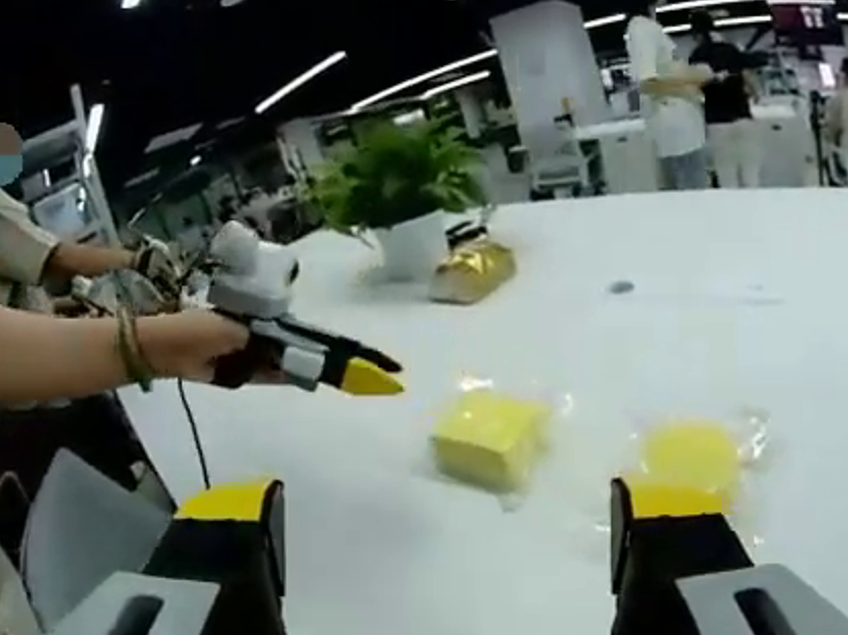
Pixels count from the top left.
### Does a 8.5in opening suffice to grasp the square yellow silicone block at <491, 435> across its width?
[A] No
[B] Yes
[B]

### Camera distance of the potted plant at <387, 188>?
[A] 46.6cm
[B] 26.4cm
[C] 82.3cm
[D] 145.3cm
[C]

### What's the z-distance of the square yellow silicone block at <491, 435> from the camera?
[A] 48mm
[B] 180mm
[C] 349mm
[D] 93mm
[C]

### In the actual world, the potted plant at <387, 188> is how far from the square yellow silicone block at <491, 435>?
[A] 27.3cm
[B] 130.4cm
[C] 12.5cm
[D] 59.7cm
[D]

